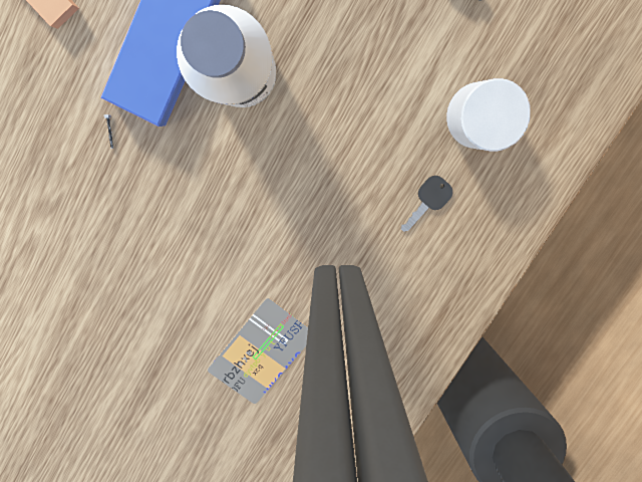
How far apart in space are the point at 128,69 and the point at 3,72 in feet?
0.341

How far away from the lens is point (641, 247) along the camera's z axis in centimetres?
59.1

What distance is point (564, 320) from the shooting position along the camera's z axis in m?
0.647

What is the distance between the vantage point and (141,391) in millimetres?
471

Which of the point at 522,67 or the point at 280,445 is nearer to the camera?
the point at 522,67

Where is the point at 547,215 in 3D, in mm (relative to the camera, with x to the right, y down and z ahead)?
(192, -22, 456)

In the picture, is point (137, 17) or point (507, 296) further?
point (507, 296)

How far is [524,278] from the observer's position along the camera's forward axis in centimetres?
77.4

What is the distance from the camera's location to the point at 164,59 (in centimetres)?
38.7

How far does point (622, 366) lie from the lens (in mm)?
532

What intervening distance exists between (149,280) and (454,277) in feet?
0.851

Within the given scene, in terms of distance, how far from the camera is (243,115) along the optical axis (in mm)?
424

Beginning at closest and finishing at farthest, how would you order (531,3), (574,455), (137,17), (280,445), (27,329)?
(137,17)
(531,3)
(27,329)
(280,445)
(574,455)

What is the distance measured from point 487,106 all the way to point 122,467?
43.7 centimetres

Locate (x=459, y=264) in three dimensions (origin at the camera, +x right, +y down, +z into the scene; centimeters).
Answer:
(11.9, 2.0, 46.1)

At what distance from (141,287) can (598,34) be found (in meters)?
0.422

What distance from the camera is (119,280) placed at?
448 millimetres
